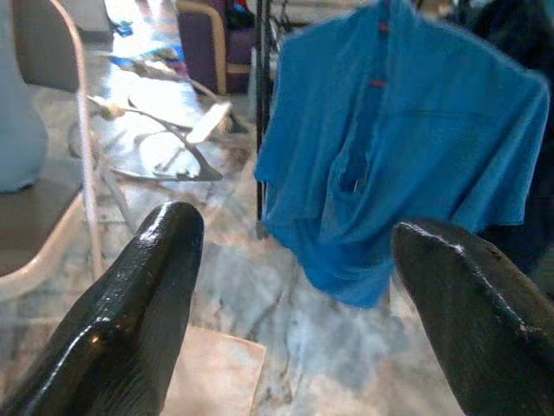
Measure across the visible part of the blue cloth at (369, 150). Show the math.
Real size: about 40.0 cm
Edge pixels: (268, 126), (528, 189)
Apparent size = sqrt((528 - 268)^2 + (189 - 126)^2) = 268 px
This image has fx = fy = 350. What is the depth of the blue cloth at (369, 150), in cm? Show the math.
Depth = focal length * real size / apparent size = 350 * 40.0 / 268 = 52.2 cm
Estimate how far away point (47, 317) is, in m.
0.886
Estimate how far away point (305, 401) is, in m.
0.777
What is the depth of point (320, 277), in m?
0.766
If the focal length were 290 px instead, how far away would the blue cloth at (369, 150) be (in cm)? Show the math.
Depth = focal length * real size / apparent size = 290 * 40.0 / 268 = 43.3 cm
